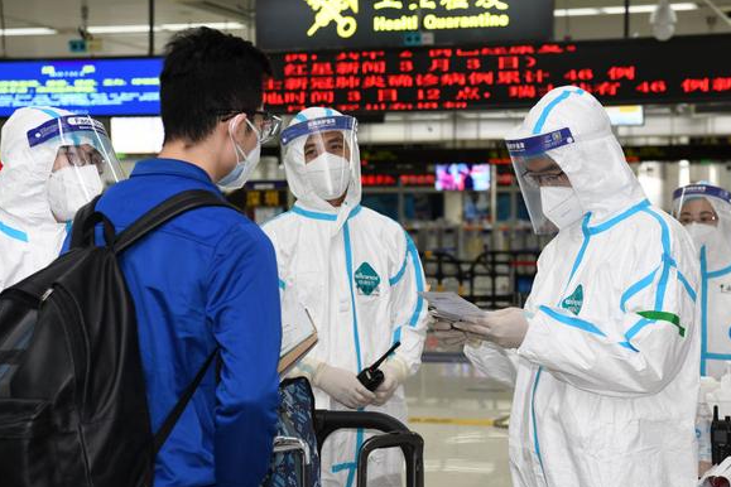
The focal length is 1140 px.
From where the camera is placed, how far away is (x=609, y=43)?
7.58 m

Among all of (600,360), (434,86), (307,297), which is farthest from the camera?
(434,86)

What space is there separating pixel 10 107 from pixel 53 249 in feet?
19.1

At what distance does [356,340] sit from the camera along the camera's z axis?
144 inches

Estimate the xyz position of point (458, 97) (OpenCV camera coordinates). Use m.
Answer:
(0.64, -1.00, 7.81)

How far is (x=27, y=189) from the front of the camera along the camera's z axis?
323 centimetres

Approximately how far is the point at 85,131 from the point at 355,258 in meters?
0.98

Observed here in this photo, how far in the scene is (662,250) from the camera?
2.56m

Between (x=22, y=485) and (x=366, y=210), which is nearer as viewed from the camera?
(x=22, y=485)

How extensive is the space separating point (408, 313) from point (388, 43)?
451 cm

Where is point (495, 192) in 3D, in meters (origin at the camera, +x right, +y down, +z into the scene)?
(2.89, -1.14, 25.18)

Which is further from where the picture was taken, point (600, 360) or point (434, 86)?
point (434, 86)

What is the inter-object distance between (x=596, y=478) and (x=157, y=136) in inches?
525

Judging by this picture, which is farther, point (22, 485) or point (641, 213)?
point (641, 213)

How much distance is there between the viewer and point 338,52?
311 inches

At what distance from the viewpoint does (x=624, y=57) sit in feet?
24.8

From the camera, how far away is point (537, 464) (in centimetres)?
270

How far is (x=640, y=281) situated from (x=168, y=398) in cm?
116

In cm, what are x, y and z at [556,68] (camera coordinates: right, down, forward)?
(129, -118, 766)

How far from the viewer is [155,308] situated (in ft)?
6.18

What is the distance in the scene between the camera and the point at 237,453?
1895mm

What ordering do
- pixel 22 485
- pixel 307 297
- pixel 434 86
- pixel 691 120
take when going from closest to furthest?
pixel 22 485, pixel 307 297, pixel 434 86, pixel 691 120

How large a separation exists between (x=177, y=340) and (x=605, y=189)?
4.08 ft
